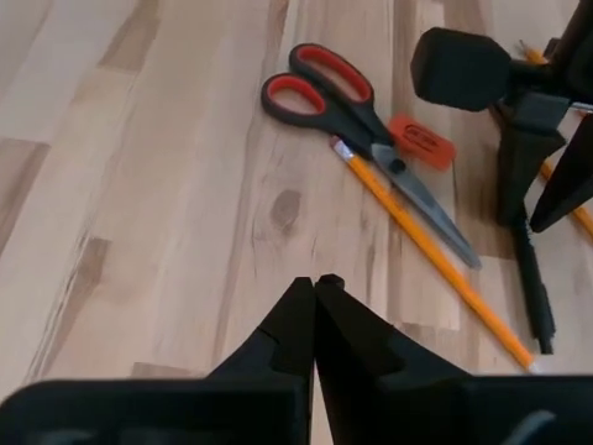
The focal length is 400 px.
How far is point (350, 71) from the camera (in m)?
0.287
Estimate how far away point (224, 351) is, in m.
0.210
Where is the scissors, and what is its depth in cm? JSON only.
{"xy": [344, 116], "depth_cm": 27.2}
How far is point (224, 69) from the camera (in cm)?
28.9
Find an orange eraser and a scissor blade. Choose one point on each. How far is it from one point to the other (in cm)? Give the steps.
Orange eraser: at (418, 142), depth ≈ 26.9 cm
Scissor blade: at (388, 161), depth ≈ 26.3 cm
Offset in the image plane ≈ 2.6 cm
Depth offset = 26.9 - 26.3 = 0.6 cm
Distance = √(offset in the image plane² + depth offset²) = √(2.6² + 0.6²) = 2.7 cm
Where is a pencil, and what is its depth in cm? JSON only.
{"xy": [512, 345], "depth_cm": 22.1}
